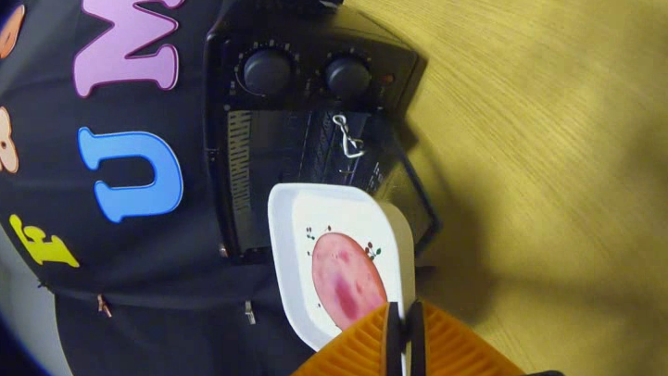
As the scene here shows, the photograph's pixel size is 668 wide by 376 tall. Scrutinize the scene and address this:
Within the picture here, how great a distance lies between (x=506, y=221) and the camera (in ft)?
0.621

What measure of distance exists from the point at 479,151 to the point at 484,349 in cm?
16.8

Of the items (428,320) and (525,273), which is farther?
(525,273)

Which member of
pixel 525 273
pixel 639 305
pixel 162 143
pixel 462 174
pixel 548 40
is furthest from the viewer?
pixel 162 143

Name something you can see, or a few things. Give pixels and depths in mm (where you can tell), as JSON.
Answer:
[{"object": "black oven", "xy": [308, 105], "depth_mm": 254}, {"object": "white tray", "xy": [299, 226]}]

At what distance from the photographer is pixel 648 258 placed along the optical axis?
3.46 inches

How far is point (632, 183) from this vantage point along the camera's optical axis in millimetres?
98

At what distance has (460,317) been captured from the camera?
0.799 feet

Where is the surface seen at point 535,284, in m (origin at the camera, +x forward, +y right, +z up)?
(0.165, 0.134, -0.080)

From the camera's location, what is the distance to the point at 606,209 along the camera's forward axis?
0.376ft

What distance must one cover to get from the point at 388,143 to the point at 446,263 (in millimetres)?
140

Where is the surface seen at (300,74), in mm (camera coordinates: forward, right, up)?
(227, -31, 102)

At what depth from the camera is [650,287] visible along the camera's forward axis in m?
0.084

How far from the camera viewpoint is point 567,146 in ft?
0.444

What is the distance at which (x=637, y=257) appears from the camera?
9.4 centimetres

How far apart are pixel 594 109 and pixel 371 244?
154mm

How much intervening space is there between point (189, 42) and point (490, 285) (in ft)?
2.341

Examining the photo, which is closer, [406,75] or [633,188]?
[633,188]
